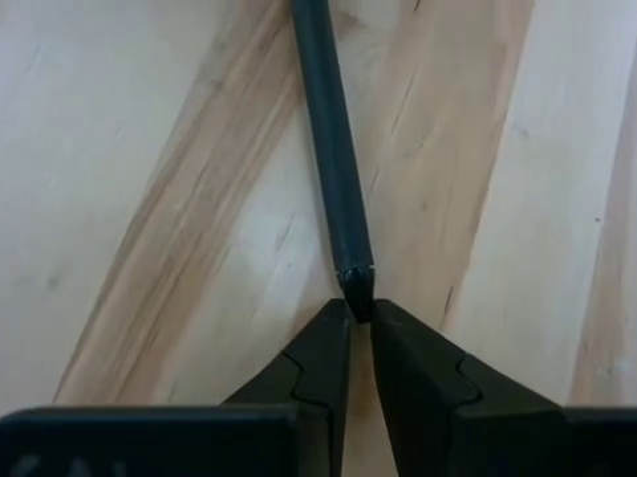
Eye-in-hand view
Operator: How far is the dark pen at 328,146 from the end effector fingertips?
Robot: 4.4 cm.
